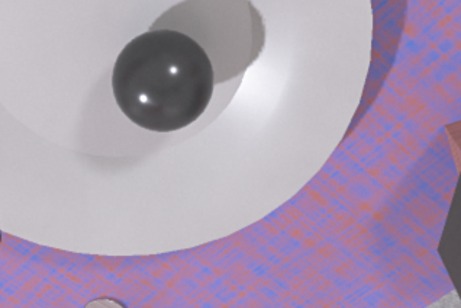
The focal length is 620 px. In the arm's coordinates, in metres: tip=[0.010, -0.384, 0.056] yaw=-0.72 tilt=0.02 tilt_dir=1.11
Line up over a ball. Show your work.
Ball: pixel (163, 80)
Where the gripper would land: (209, 9)
Offset right in the image ≈ -0.017 m
Offset up in the image ≈ -0.012 m
Image right, in the arm's axes = (cos(yaw), sin(yaw)) = (cos(-0.72), sin(-0.72)) = (0.752, -0.659)
Image up, in the arm's axes = (-sin(yaw), cos(yaw)) = (0.659, 0.752)
Move = offset right * image right + offset up * image up = -0.017 * (0.752, -0.659) + (-0.012) * (0.659, 0.752) = (-0.021, 0.002) m
New position = tip + move = (0.010, -0.384) + (-0.021, 0.002) = (-0.011, -0.382) m
Distance to move = sqrt((-0.021)^2 + 0.002^2) = 0.021 m
Lined up before moving (within 0.02 m)? 0.021 >= 0.02, so no
